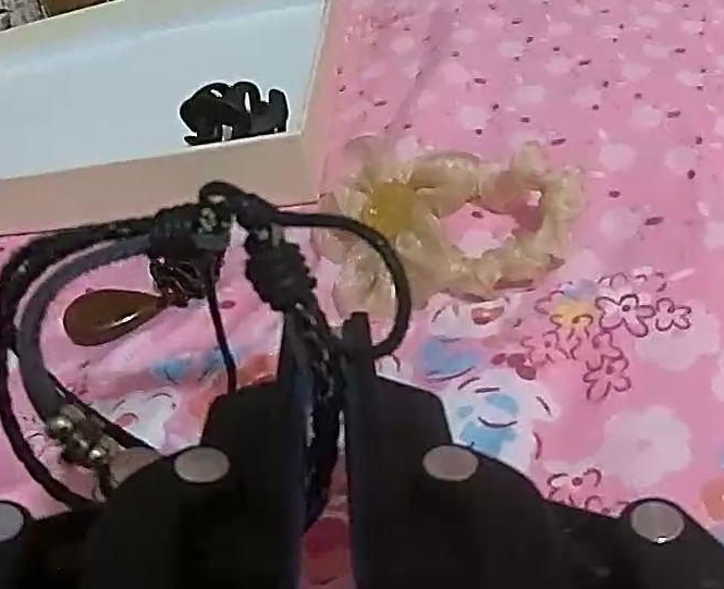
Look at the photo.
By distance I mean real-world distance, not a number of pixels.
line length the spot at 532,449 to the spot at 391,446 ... 89 millimetres.
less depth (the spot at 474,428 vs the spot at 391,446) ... The spot at 391,446.
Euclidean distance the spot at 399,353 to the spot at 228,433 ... 113 millimetres.
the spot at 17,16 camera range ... 771 millimetres.
